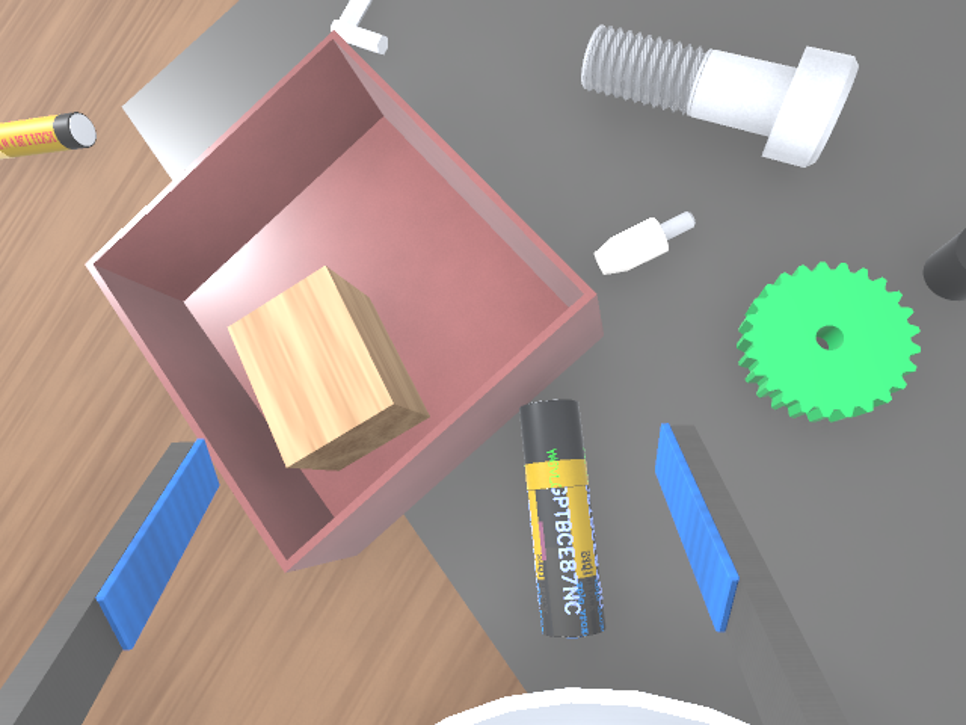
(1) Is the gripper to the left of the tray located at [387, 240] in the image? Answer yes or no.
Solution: no
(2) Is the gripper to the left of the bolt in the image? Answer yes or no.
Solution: yes
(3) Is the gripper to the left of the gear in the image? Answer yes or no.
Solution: yes
